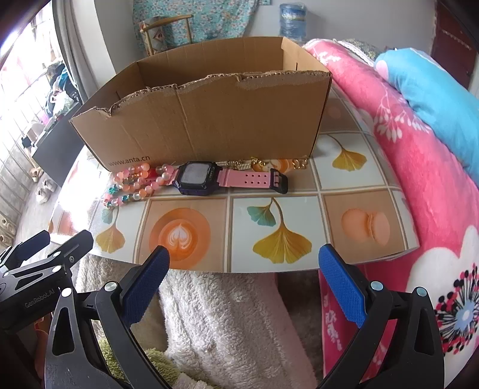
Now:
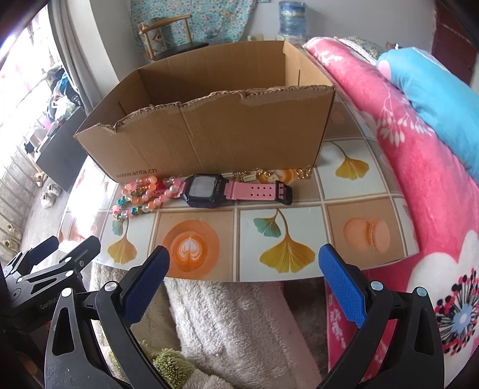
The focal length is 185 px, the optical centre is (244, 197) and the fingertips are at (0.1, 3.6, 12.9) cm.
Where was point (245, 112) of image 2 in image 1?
[241, 96]
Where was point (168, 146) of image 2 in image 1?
[162, 131]
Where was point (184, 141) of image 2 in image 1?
[178, 125]
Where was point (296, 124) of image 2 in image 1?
[292, 110]
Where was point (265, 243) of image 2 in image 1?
[259, 232]
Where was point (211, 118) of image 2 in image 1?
[206, 101]
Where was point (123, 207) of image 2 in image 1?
[114, 195]
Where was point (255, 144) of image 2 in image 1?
[250, 130]
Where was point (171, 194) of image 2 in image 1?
[163, 181]
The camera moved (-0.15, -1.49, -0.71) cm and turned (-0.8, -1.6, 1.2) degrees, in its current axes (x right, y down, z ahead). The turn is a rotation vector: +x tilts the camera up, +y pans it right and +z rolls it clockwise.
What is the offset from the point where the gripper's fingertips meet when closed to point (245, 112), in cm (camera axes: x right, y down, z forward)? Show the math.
Same point in image 1: (241, 96)
Lens distortion: too large to triangulate
Depth by eye ≈ 14.4 cm
Right of the camera ≈ 0.1 cm
Down from the camera ≈ -7.1 cm
From the fingertips = (right, down, depth) − fingertips = (0.1, -7.1, 14.4) − (0.1, 3.6, 12.9) = (0.0, -10.7, 1.5) cm
If I closed now, would that point be between the fingertips? no
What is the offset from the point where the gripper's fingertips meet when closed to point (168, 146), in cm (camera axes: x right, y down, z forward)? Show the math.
Same point in image 1: (162, 131)
Lens distortion: too large to triangulate
Depth by eye ≈ 17.4 cm
Right of the camera ≈ -7.9 cm
Down from the camera ≈ -5.2 cm
From the fingertips = (right, down, depth) − fingertips = (-7.9, -5.2, 17.4) − (0.1, 3.6, 12.9) = (-8.0, -8.8, 4.5) cm
If I closed now, would that point be between the fingertips? no
